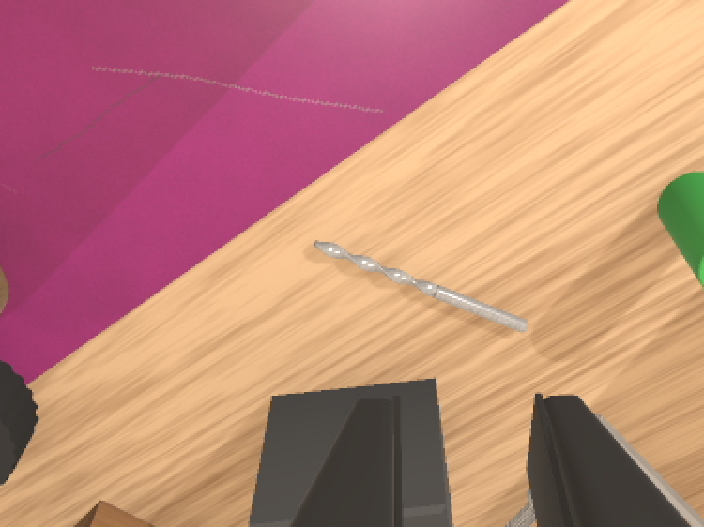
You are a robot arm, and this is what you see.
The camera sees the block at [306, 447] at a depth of 0.211 m.
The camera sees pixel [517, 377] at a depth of 0.227 m.
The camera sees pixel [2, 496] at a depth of 0.261 m.
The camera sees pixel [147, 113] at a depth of 0.186 m.
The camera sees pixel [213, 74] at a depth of 0.180 m.
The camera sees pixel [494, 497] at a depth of 0.256 m.
